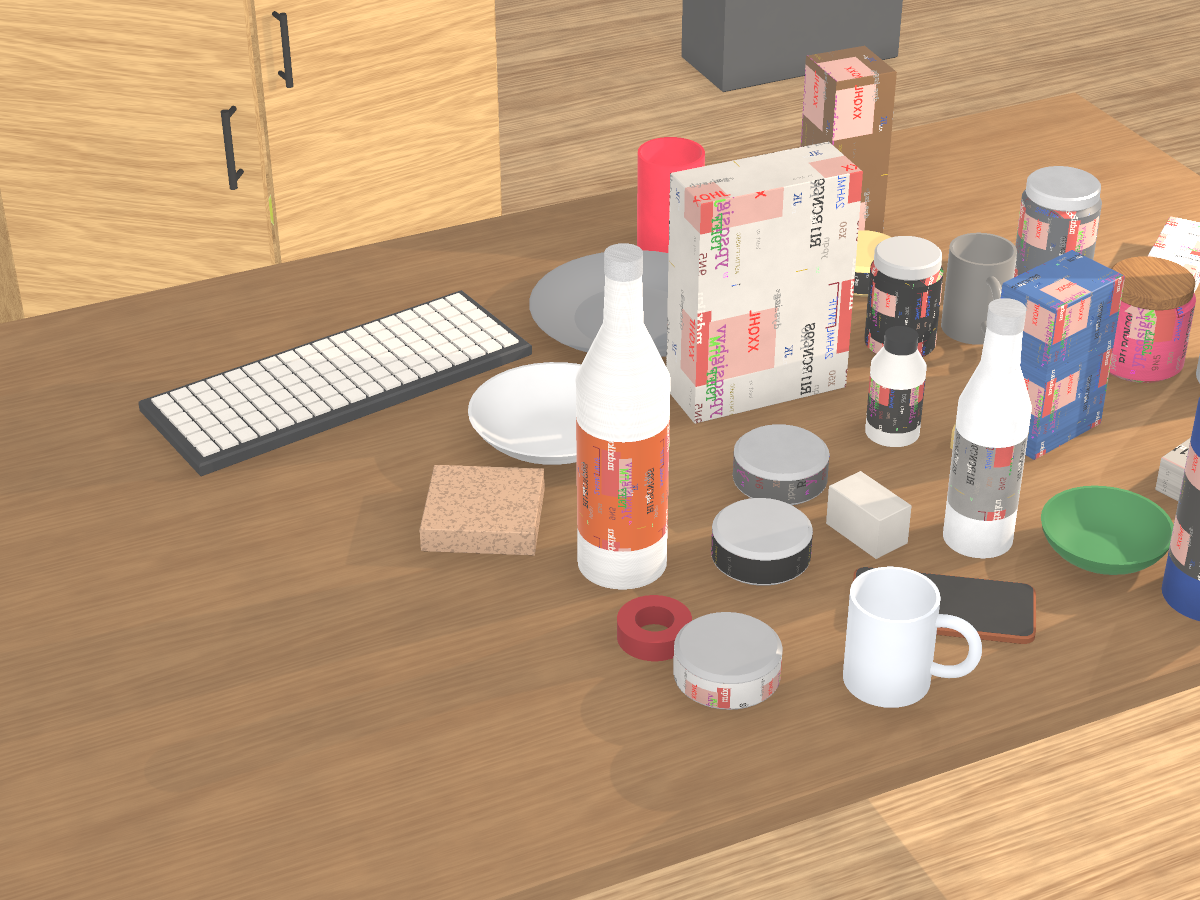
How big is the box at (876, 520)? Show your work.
Actual size ≈ 8.1 cm
Edge pixels: (829, 488), (907, 541)
Apparent size = sqrt((907 - 829)^2 + (541 - 488)^2) = 94 px
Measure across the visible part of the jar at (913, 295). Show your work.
Actual size ≈ 7.0 cm
Edge pixels: (868, 292), (940, 298)
Apparent size = sqrt((940 - 868)^2 + (298 - 292)^2) = 72 px
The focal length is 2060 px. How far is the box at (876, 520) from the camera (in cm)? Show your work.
Depth = focal length * actual size / apparent size = 2060 * 8.1 / 94 = 177.5 cm
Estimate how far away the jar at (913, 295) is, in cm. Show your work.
Depth = focal length * actual size / apparent size = 2060 * 7.0 / 72 = 200.3 cm
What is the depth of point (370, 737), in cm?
157.9
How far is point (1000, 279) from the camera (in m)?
2.00
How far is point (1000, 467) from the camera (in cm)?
170.6
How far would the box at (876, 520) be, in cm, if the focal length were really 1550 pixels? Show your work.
Depth = focal length * actual size / apparent size = 1550 * 8.1 / 94 = 133.6 cm
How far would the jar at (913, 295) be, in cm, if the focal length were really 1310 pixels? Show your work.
Depth = focal length * actual size / apparent size = 1310 * 7.0 / 72 = 127.4 cm
